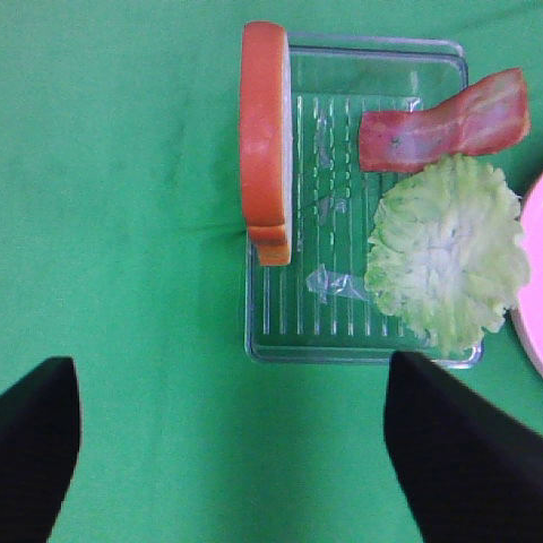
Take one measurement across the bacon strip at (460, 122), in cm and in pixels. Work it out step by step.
Real size ≈ 10.5 cm
Opposite edges: (360, 153), (527, 103)
Apparent size = √((527 - 360)² + (153 - 103)²) = 174 px
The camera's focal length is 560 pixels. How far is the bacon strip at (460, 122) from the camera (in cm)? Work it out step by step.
Depth = focal length · real size / apparent size = 560 · 10.5 / 174 = 33.8 cm
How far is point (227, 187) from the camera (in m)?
0.370
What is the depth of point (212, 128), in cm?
37.5
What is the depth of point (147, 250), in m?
0.358
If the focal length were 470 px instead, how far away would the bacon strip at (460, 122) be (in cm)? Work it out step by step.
Depth = focal length · real size / apparent size = 470 · 10.5 / 174 = 28.4 cm
